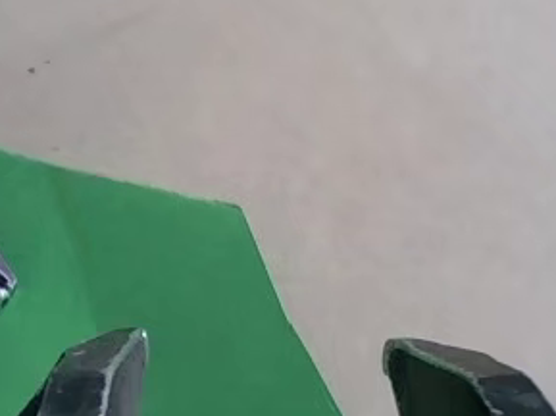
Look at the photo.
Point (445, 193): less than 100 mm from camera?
No.
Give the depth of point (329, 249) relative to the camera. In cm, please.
17.3 cm.
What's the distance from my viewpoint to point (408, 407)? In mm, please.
96 mm.
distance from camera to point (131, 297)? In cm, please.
16.7 cm.
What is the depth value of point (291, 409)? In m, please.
0.145 m.
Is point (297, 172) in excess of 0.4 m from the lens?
No.
